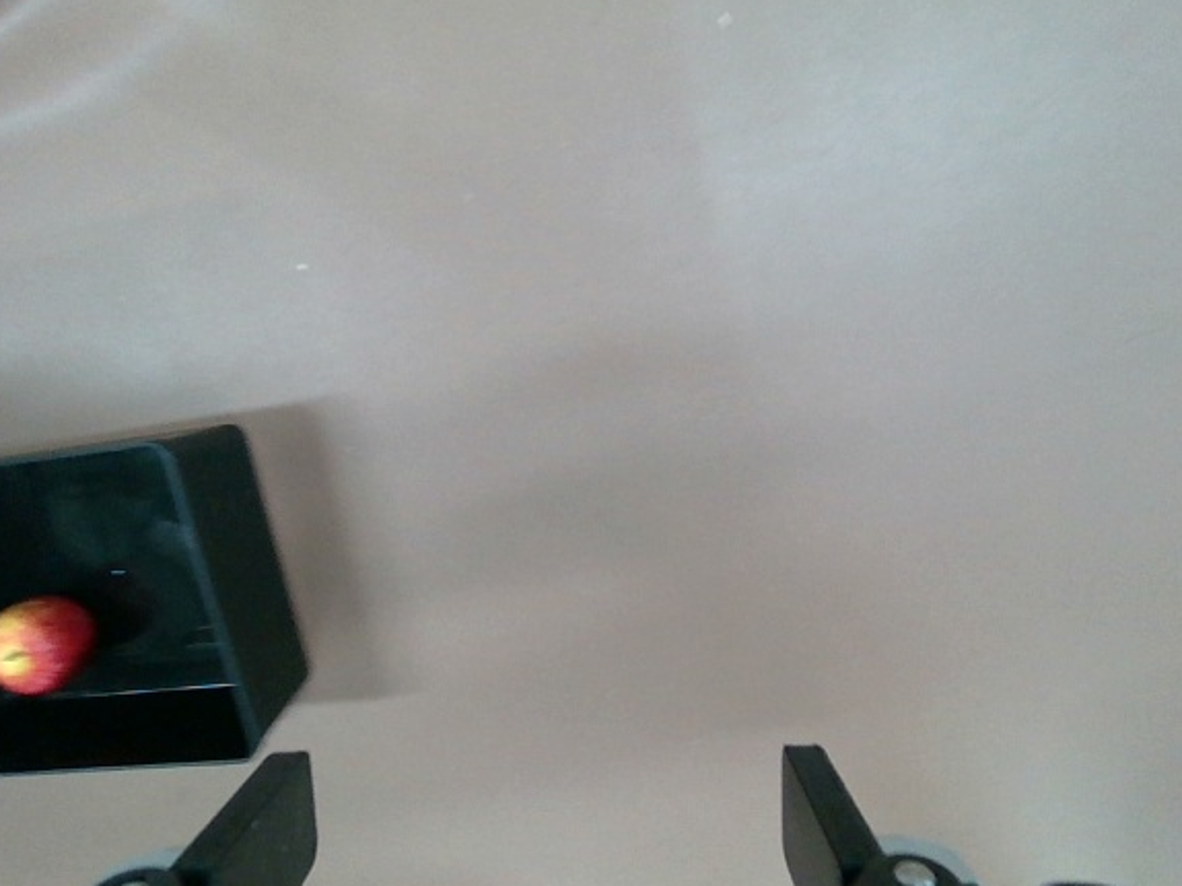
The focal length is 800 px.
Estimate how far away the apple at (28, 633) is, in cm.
59.8
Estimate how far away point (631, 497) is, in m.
0.589
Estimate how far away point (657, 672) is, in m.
0.625
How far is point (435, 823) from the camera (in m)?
0.702
